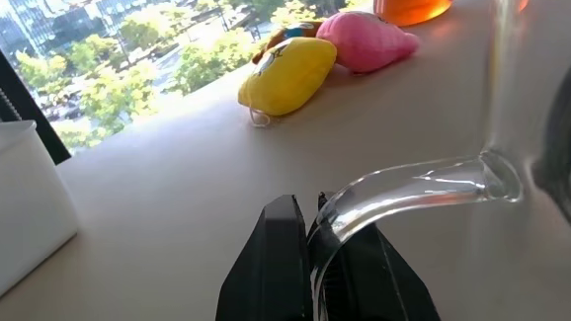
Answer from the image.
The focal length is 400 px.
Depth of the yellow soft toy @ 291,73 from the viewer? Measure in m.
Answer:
Depth: 0.358 meters.
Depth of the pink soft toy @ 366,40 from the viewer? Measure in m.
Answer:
Depth: 0.371 meters.
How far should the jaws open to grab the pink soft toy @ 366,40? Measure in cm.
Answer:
It's about 5.5 centimeters across.
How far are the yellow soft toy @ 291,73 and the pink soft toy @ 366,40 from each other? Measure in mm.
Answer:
The distance is about 79 millimeters.
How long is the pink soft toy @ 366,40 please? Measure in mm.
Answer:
80 millimeters, roughly.
